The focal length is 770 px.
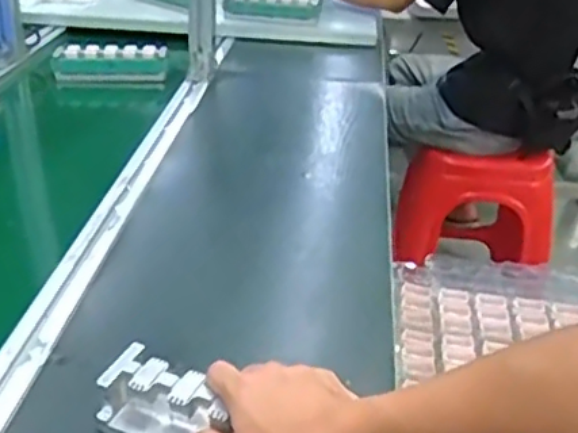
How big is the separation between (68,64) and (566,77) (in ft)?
3.442

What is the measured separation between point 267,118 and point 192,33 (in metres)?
0.386

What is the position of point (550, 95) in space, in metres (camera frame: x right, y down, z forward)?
(0.566, -0.263, 1.681)

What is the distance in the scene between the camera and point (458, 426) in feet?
1.376

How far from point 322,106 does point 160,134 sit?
0.620 m

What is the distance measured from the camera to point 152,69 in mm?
1375

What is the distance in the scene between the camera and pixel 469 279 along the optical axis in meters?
0.938

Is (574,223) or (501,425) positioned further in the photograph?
(574,223)

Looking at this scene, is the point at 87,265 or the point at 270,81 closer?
the point at 87,265

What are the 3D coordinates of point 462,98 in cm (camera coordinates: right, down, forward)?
(40.4, -27.6, 180.3)

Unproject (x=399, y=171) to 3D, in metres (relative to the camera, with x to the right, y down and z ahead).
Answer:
(0.323, -0.132, 2.250)

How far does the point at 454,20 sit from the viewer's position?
5.817ft

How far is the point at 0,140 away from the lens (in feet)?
4.562

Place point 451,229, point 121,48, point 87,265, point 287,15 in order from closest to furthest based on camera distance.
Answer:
point 87,265
point 121,48
point 287,15
point 451,229

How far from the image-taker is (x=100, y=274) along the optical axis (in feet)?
2.566

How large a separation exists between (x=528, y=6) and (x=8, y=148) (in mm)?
1072

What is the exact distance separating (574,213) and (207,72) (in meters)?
1.670

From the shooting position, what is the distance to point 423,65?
6.874 feet

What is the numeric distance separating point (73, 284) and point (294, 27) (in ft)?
3.306

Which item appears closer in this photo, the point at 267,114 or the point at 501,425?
the point at 501,425

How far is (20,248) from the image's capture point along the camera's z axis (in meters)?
1.446

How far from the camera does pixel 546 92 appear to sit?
167.9cm

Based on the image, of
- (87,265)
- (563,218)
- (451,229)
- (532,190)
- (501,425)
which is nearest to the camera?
(501,425)
